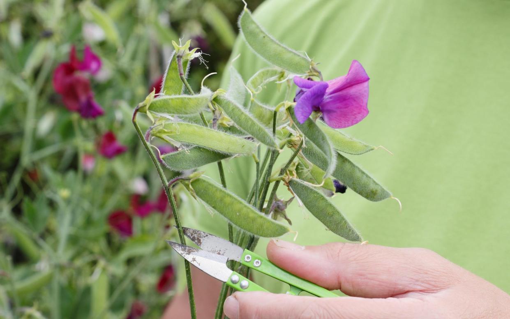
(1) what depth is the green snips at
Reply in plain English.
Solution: Roughly 372mm from the viewpoint.
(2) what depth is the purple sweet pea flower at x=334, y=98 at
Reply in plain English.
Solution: Roughly 345mm from the viewpoint.
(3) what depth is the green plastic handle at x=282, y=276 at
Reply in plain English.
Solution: Roughly 382mm from the viewpoint.
